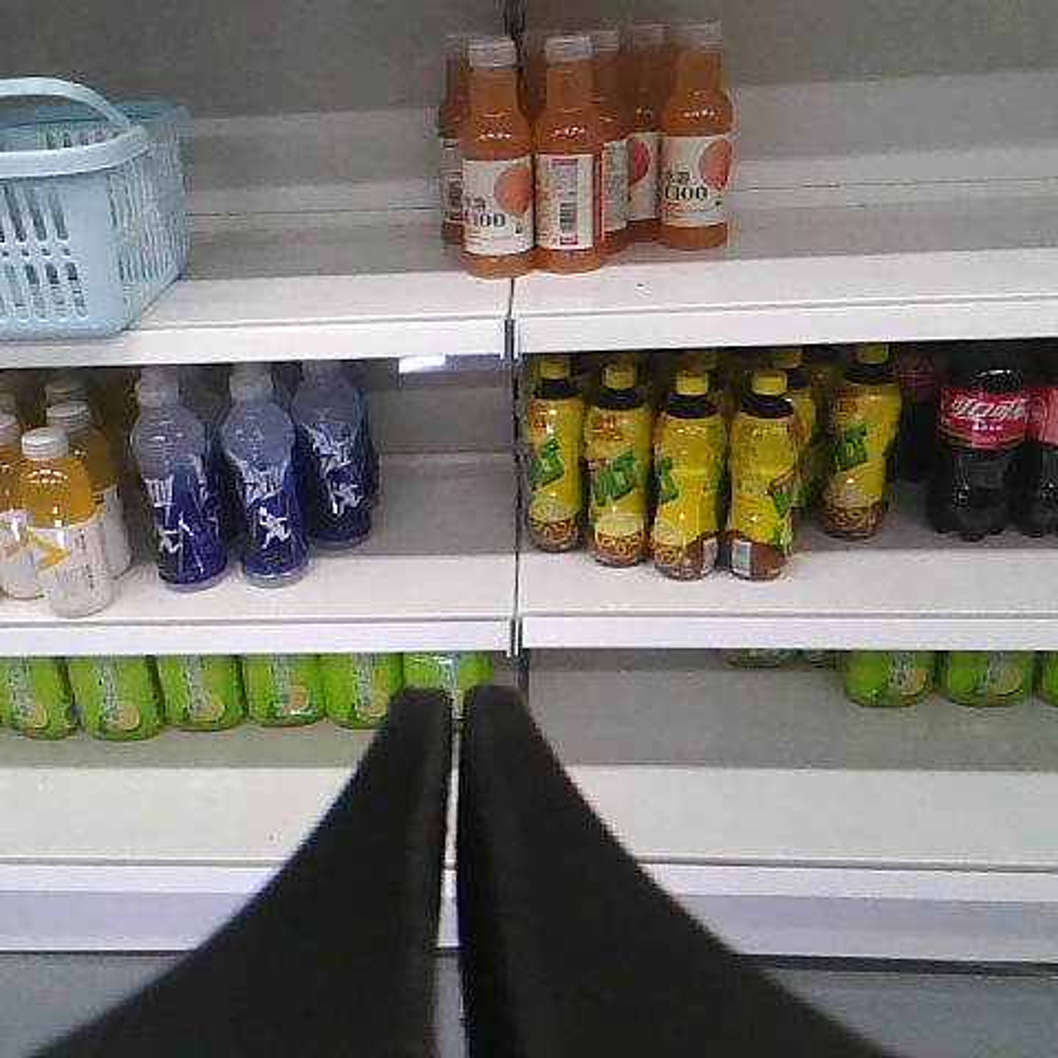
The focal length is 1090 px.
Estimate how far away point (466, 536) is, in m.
1.171
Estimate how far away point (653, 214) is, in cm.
106.4
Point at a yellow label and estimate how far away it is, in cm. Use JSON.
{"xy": [763, 446], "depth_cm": 99.4}
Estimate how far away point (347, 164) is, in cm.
118.6
